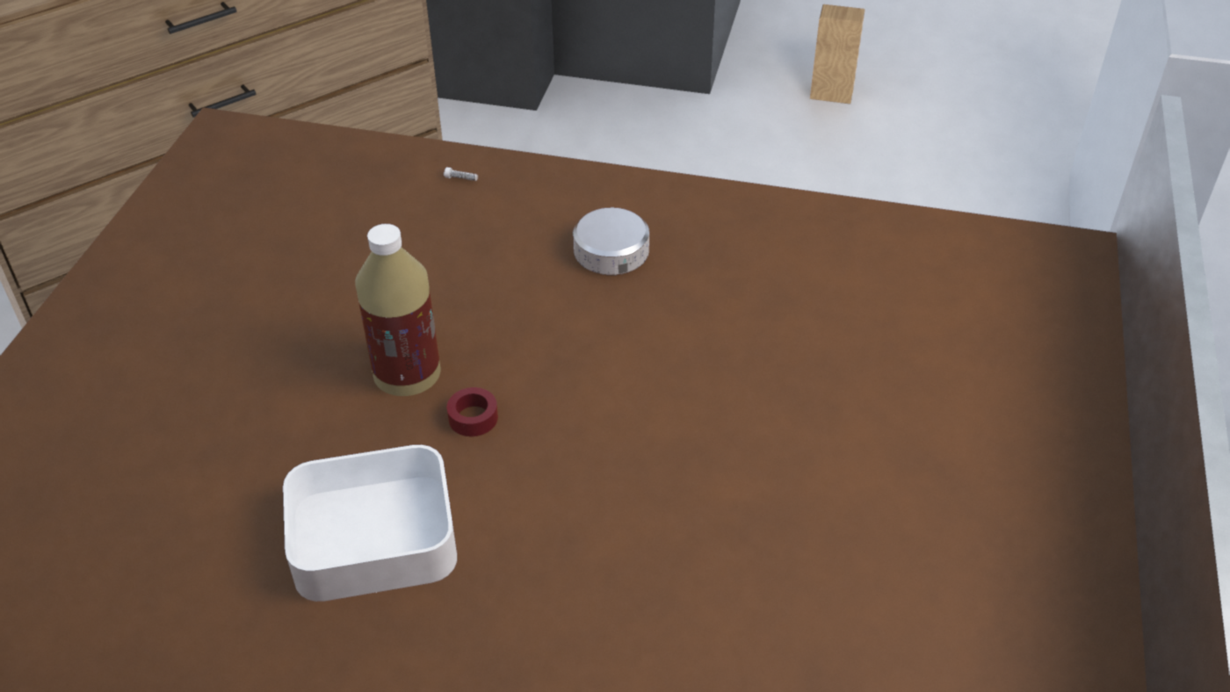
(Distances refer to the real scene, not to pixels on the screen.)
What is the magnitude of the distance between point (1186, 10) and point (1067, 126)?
3.043 feet

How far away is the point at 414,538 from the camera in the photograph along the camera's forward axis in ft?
3.862

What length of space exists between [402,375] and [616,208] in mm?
336

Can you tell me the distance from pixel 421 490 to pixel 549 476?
0.399 feet

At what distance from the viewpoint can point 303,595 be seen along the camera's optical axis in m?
1.134

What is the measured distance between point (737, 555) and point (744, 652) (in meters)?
0.101

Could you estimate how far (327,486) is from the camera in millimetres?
1211

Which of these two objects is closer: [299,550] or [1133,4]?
[299,550]

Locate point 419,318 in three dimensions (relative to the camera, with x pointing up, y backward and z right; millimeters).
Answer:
(27, -1250, -189)

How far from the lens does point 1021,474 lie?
1.232 m

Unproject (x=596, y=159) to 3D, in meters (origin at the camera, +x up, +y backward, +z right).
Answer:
(0.454, -3.140, -0.044)

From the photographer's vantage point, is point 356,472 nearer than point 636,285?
Yes

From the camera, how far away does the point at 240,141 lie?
1627 millimetres

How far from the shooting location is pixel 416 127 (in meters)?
2.619

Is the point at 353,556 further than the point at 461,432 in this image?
No

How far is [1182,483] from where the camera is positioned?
3.477ft

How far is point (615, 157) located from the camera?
10.316 ft
